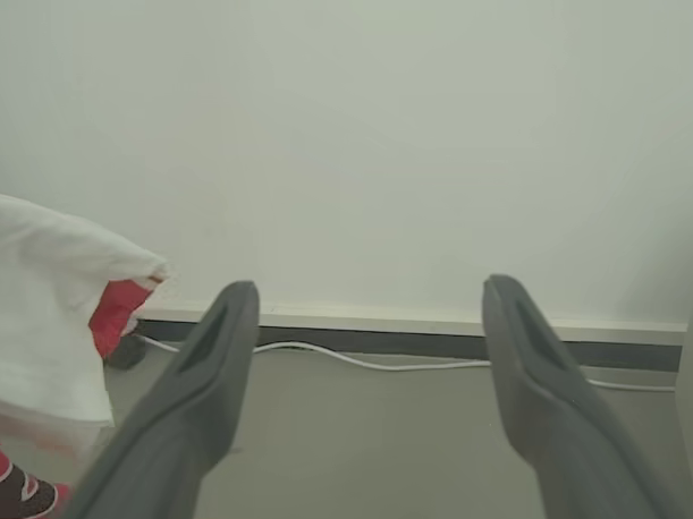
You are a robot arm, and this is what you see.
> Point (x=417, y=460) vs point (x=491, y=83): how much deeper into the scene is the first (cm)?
11.9 centimeters
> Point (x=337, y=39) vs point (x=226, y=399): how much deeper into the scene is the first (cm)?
45.5 centimeters
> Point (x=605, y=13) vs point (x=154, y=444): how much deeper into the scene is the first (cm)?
38.8 centimeters
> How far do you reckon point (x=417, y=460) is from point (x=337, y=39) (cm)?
46.6 centimeters
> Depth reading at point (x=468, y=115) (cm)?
55.6 centimeters
